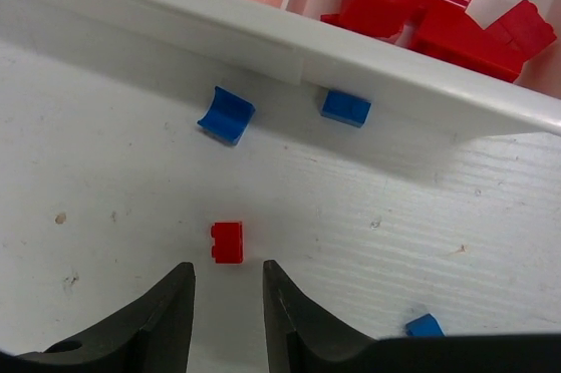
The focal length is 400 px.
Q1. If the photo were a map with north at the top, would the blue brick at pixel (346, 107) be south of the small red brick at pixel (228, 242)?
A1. No

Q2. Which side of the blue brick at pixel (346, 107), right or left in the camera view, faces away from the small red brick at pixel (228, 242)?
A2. Right

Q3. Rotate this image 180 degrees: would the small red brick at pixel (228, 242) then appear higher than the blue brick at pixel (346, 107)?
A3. Yes

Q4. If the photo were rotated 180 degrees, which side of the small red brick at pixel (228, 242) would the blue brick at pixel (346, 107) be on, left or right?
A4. Left

